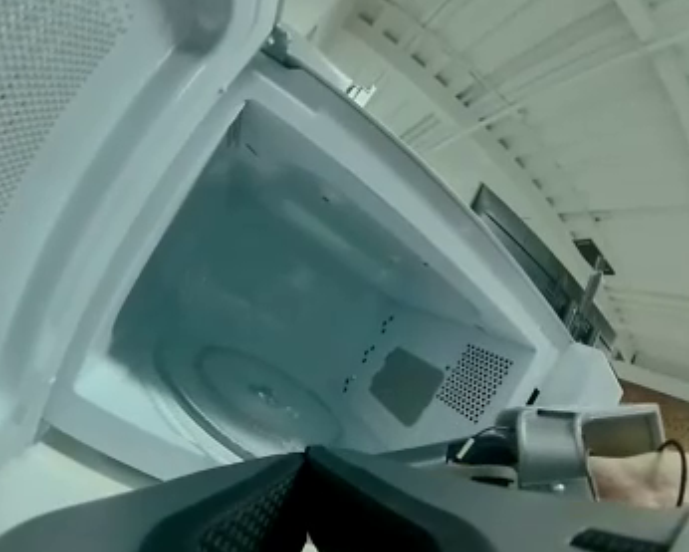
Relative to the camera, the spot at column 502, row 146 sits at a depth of 2532 millimeters.
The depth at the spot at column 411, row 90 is 2366 millimeters.
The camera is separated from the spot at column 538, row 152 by 2329 millimeters.
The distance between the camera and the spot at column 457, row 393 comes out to 281 millimeters.
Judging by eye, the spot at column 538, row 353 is 239 millimeters from the camera.
